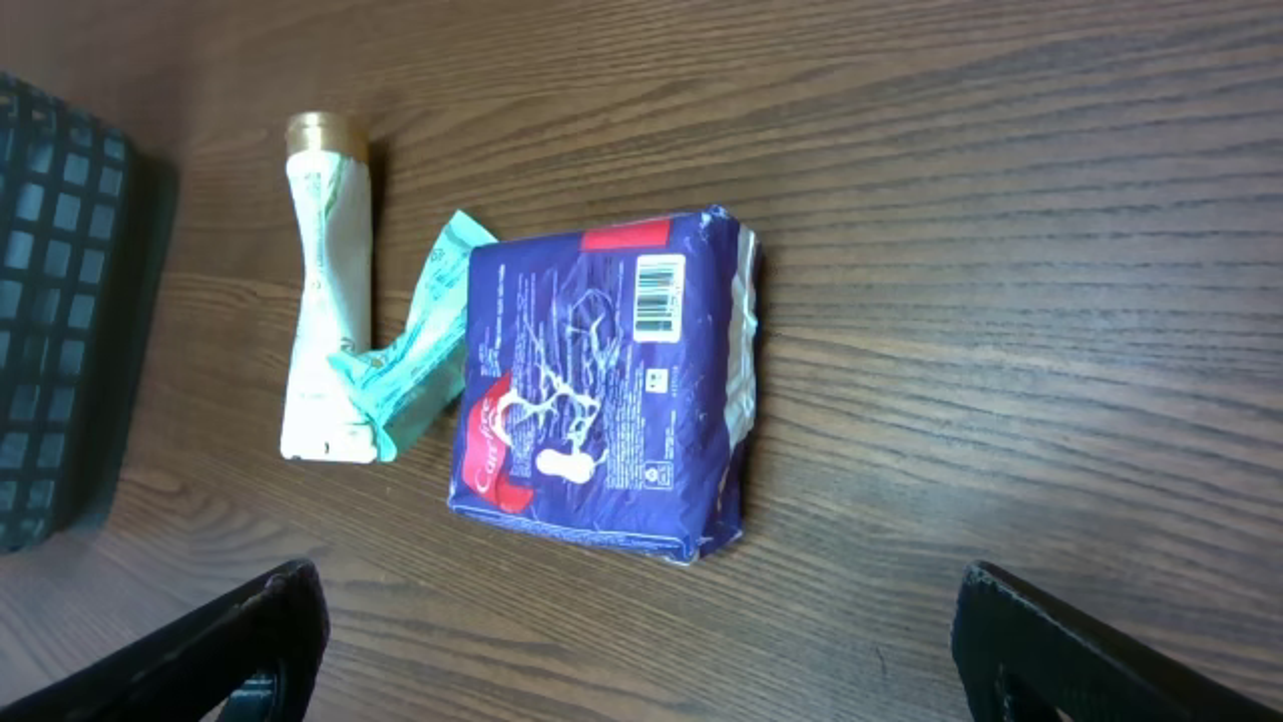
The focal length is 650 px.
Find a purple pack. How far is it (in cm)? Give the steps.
Pixel: (608, 410)
Opposite edges: (594, 544), (622, 227)
Size in the image = √((622 − 594)² + (544 − 227)²) = 318 px
Real size ≈ 12.2 cm
Distance from the camera = focal length × real size / size in the image = 650 × 12.2 / 318 = 24.9 cm
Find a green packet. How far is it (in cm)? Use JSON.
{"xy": [403, 380], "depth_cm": 33.3}
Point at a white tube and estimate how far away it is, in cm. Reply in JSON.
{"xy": [327, 434], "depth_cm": 35.5}
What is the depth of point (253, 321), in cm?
48.2
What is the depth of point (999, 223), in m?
0.24
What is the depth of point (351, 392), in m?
0.34
